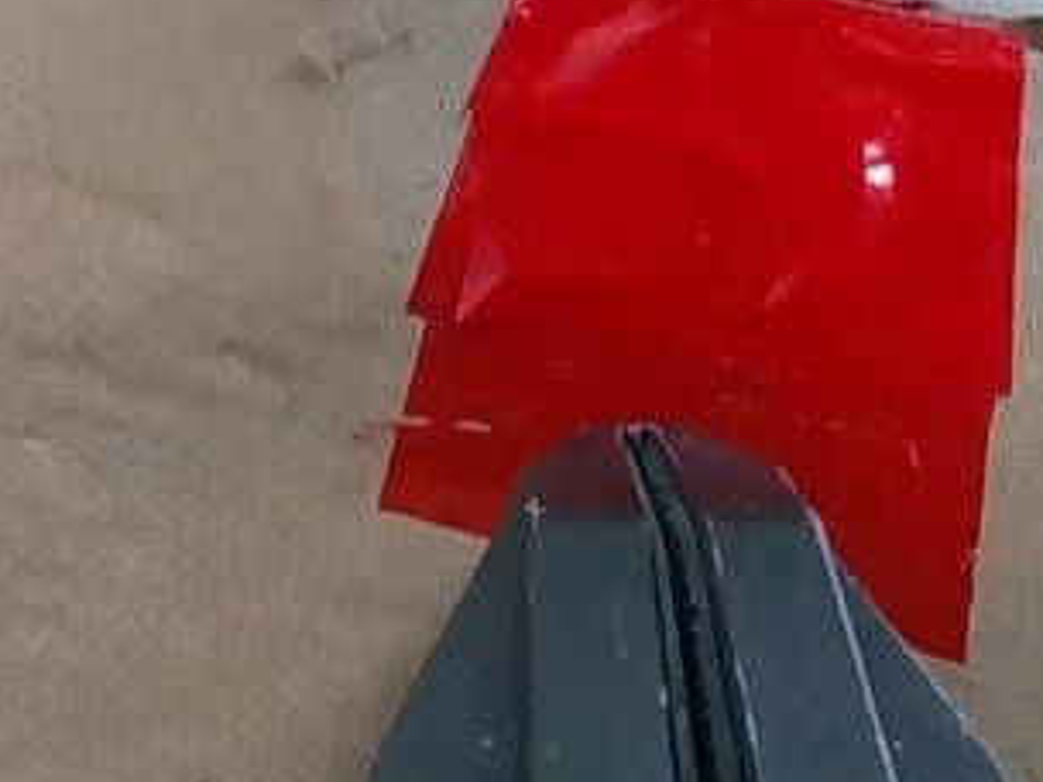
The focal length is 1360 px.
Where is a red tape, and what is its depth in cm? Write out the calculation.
Pixel: (735, 234)
Endpoints: (431, 230), (1012, 351)
Size in the image = sqrt((1012 - 431)^2 + (351 - 230)^2) = 593 px
Physical size: about 4.9 cm
Depth = focal length * physical size / size in the image = 1360 * 4.9 / 593 = 11.2 cm
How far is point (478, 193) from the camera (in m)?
0.118
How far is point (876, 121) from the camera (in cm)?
11.9
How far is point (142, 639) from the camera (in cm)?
9.7
